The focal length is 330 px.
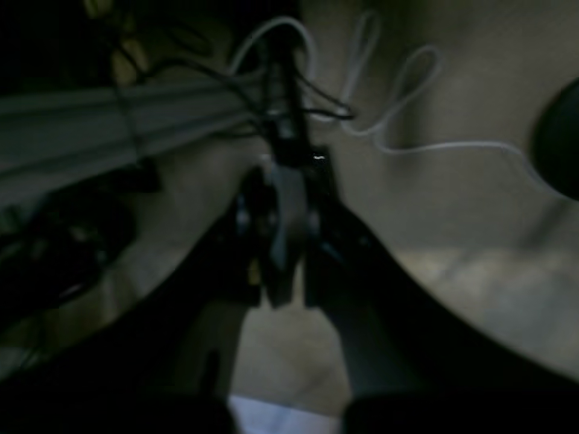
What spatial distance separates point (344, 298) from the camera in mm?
79

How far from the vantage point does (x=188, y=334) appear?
56 millimetres

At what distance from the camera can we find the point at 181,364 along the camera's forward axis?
0.180 ft

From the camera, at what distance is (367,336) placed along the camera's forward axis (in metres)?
0.068
